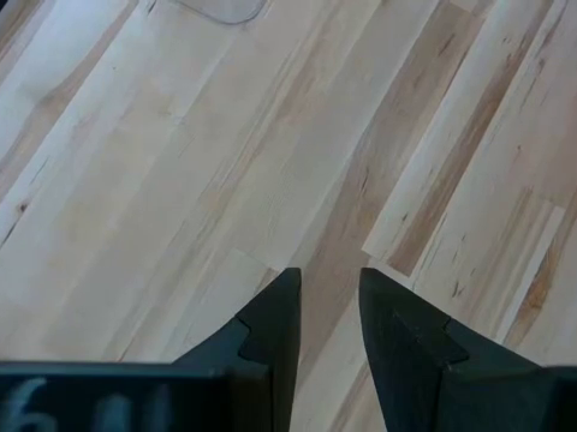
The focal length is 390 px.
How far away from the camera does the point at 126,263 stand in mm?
307

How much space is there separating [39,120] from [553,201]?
427 millimetres

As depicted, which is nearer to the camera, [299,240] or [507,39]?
[299,240]

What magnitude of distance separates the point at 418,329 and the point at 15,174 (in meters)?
0.350

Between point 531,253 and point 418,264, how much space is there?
93mm

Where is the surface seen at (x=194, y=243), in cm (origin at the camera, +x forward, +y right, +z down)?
(30.9, -7.4, 2.1)

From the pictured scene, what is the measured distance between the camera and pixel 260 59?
1.078 feet

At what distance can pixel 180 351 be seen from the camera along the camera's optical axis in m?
0.298

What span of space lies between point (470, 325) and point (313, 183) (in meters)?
0.167

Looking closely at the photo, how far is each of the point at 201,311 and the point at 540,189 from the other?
291 millimetres

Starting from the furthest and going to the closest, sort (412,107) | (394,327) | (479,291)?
1. (412,107)
2. (479,291)
3. (394,327)

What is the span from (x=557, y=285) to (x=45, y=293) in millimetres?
403

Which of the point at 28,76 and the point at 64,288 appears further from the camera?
the point at 28,76

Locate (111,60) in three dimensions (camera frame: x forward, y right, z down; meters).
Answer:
(0.329, -0.148, -0.130)

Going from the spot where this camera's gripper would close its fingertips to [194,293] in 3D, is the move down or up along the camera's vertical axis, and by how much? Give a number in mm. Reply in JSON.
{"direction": "down", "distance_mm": 40}

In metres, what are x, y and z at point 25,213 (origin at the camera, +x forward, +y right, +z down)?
(0.312, -0.208, -0.002)

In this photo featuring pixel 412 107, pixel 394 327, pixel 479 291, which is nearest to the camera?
pixel 394 327

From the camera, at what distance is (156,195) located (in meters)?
0.314

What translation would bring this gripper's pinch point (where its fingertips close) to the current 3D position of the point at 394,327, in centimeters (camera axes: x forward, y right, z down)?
(-3.1, 0.8, 0.3)

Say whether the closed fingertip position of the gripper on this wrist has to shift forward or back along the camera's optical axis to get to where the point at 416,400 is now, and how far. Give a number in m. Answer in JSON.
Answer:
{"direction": "back", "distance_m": 0.040}

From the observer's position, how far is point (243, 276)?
1.000ft

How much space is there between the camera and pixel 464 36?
1.085 ft

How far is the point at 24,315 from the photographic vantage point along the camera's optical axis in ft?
0.989

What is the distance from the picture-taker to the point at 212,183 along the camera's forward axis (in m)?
0.315

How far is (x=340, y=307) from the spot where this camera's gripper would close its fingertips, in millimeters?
201

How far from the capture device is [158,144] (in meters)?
0.319

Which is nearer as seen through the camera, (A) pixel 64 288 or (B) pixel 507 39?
(A) pixel 64 288
